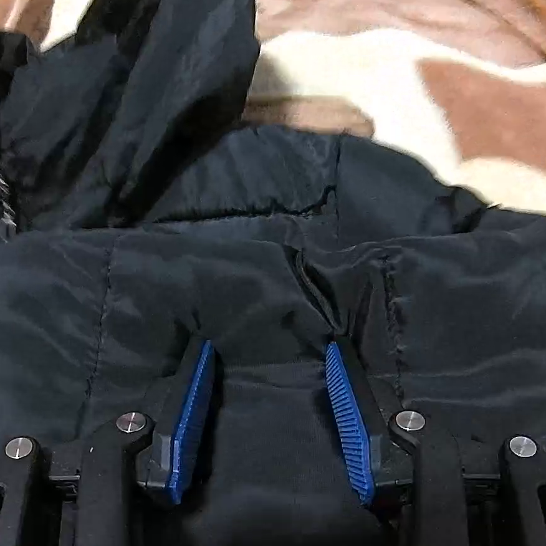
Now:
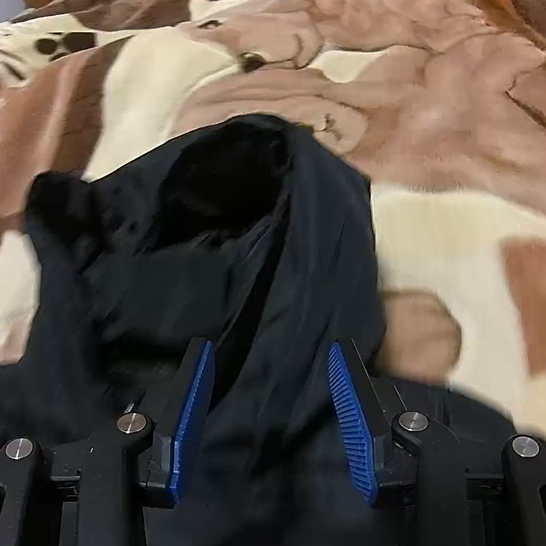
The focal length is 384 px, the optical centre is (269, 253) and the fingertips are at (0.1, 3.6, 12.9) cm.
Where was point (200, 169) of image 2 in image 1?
[113, 4]
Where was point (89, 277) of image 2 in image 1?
[1, 104]
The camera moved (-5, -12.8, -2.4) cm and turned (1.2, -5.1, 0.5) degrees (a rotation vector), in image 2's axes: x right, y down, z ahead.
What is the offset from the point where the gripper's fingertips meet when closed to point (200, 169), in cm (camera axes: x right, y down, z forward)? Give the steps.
Match in image 1: (113, 4)
Lens distortion: too large to triangulate
Depth ≈ 25.6 cm
Right of the camera ≈ -4.7 cm
Down from the camera ≈ -5.8 cm
Offset = (right, down, depth) - fingertips = (-4.7, -5.8, 25.6) - (0.1, 3.6, 12.9) = (-4.8, -9.4, 12.7) cm
Between the fingers? no
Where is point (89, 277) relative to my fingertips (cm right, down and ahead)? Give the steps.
Match in image 1: (1, 104)
Lens distortion: too large to triangulate
Depth ≈ 26.6 cm
Right of the camera ≈ -13.5 cm
Down from the camera ≈ 1.7 cm
Offset = (right, down, depth) - fingertips = (-13.5, 1.7, 26.6) - (0.1, 3.6, 12.9) = (-13.6, -1.9, 13.7) cm
Between the fingers? no
